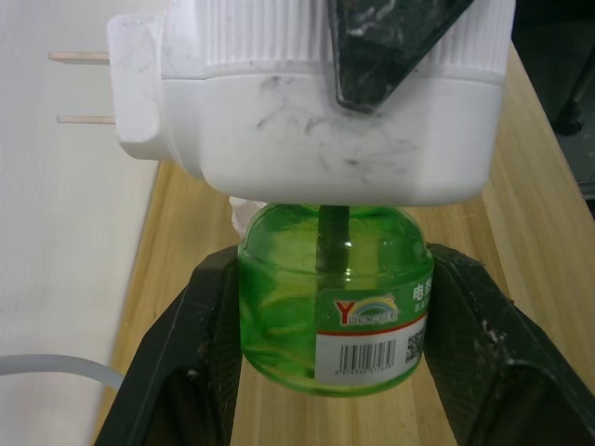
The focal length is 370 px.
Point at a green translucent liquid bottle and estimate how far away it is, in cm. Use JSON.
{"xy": [336, 279], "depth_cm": 7.0}
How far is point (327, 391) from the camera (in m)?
0.072
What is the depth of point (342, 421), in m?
0.181
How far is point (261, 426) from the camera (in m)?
0.186
